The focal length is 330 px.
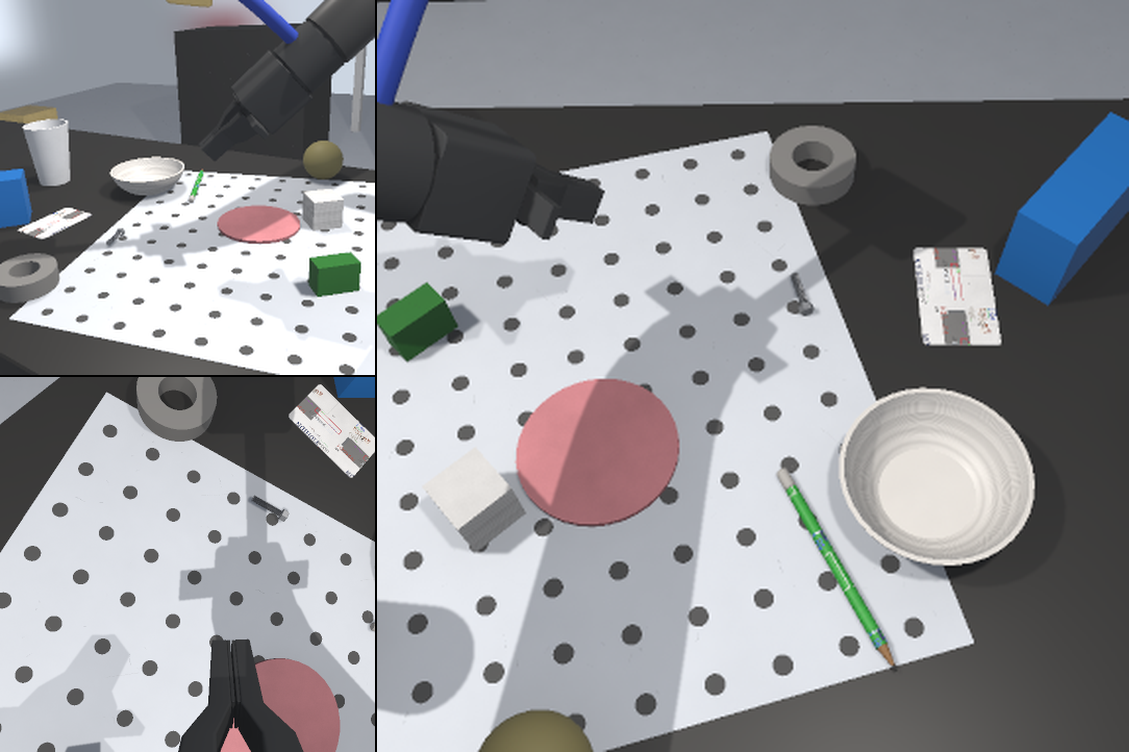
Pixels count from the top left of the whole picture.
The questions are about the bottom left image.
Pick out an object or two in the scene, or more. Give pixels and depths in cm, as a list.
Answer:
- bolt (272,509): 28.4 cm
- coaster (296,705): 26.2 cm
- card (334,430): 31.1 cm

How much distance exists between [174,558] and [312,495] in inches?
5.60

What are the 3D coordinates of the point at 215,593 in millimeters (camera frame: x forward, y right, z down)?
(273, 24, 24)

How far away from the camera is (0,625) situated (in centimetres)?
25.3

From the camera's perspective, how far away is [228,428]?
0.299 meters

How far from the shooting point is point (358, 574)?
0.955ft

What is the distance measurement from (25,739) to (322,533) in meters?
0.283

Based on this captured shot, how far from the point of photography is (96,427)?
0.933 ft

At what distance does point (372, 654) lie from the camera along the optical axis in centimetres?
28.0

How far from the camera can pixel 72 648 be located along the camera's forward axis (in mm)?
255

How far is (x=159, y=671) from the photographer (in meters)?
0.259

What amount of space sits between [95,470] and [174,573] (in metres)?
0.106

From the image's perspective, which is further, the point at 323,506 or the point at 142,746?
the point at 323,506

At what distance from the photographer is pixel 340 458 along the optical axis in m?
0.307

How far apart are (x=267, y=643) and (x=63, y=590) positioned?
0.167m

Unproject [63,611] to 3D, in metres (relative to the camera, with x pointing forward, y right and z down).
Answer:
(0.259, -0.092, 0.035)
